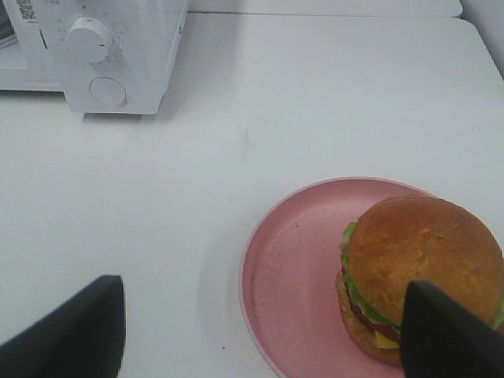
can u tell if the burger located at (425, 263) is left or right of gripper right
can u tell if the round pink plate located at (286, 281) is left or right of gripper right
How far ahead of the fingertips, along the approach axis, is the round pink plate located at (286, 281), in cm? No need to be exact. around 24 cm
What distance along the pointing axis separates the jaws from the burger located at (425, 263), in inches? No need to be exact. around 6 in
